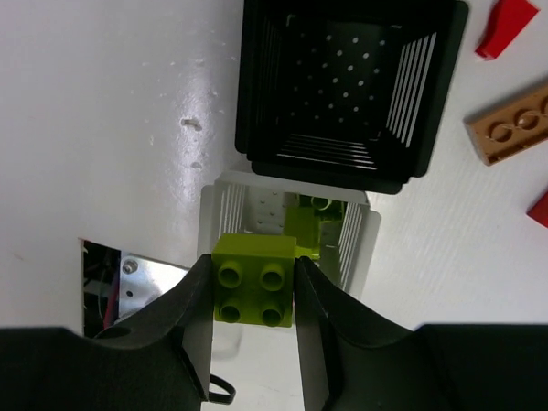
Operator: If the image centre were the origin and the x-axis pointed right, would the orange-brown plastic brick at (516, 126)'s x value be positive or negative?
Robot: positive
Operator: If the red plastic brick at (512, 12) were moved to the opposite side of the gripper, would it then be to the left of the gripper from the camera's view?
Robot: yes
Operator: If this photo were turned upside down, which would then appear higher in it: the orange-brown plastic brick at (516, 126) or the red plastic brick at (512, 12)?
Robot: the orange-brown plastic brick
